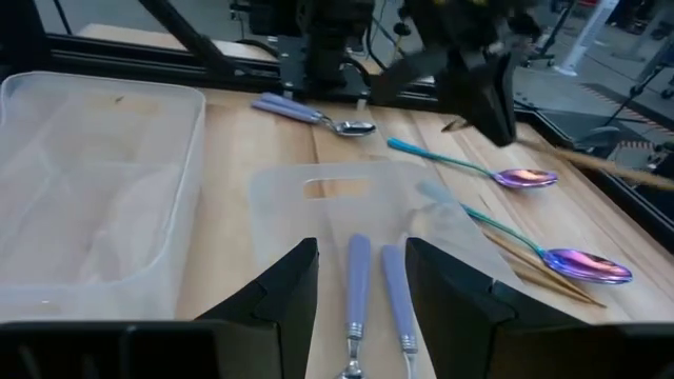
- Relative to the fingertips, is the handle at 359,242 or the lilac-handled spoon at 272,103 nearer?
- the handle
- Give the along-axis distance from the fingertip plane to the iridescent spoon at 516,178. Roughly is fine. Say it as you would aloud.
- twelve inches
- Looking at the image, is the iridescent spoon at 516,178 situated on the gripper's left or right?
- right
